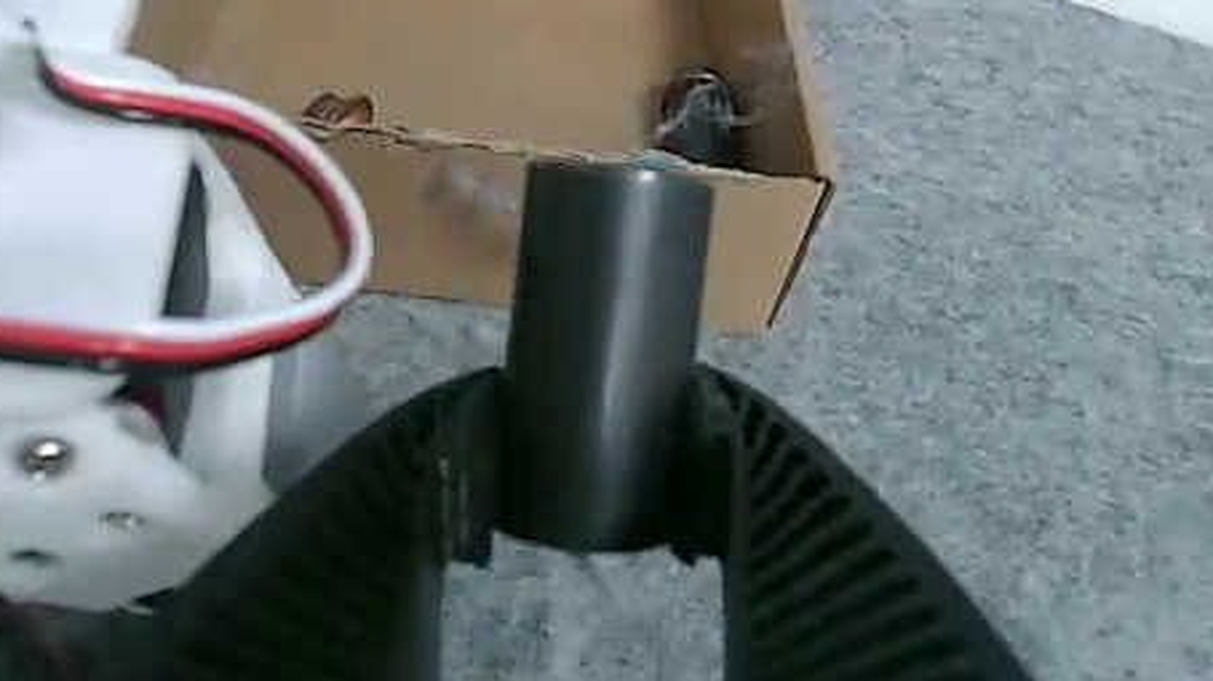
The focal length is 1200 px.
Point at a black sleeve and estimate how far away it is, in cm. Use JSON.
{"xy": [602, 335], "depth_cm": 12.2}
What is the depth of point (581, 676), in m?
0.212
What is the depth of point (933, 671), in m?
0.082
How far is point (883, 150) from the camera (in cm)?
35.3
